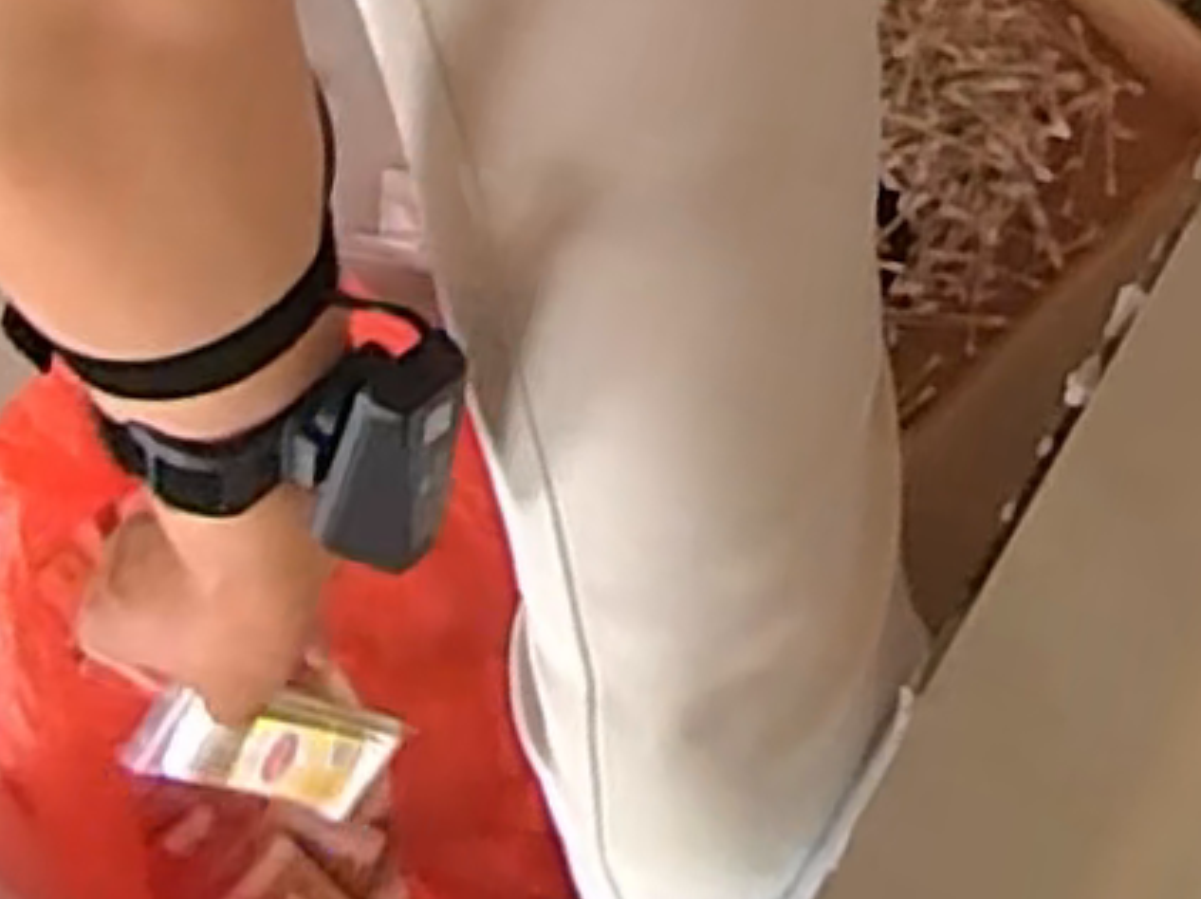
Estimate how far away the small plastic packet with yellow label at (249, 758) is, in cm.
66.3
